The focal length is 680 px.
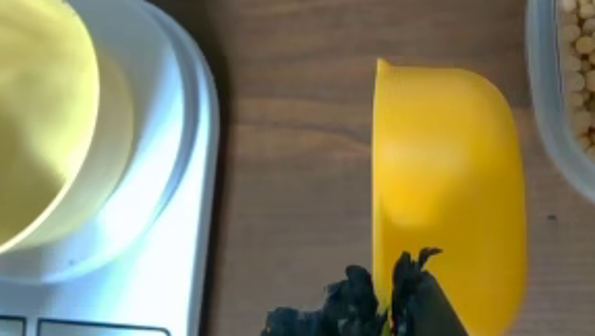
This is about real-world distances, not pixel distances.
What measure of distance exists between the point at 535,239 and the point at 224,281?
0.466ft

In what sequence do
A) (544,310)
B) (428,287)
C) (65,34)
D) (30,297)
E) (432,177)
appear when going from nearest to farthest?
(428,287)
(432,177)
(544,310)
(65,34)
(30,297)

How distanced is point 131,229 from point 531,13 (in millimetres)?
191

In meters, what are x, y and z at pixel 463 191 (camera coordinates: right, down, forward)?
(0.027, 0.004, 0.108)

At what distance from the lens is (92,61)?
10.56 inches

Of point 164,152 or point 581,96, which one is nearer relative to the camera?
point 581,96

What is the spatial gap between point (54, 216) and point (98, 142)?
0.104ft

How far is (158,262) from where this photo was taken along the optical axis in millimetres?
310

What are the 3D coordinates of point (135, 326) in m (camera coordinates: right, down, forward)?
(-0.069, 0.068, 0.309)

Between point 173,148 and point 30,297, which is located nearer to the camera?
point 173,148

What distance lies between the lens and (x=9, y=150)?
329 mm

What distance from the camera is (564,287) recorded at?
0.274 m

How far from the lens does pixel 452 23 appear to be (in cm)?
31.3

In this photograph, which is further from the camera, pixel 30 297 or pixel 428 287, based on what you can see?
pixel 30 297

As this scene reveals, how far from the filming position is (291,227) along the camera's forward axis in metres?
0.318

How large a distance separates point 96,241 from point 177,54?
90 millimetres

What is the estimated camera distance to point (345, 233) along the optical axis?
310 mm

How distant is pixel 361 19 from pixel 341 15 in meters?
0.011

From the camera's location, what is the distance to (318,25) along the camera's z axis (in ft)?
1.102

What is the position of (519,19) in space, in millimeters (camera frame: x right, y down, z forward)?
(104, -69, 302)

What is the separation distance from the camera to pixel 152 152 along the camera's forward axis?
30.6 cm

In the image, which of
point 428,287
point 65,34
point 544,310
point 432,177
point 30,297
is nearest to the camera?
point 428,287

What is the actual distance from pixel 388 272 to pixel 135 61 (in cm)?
24.2
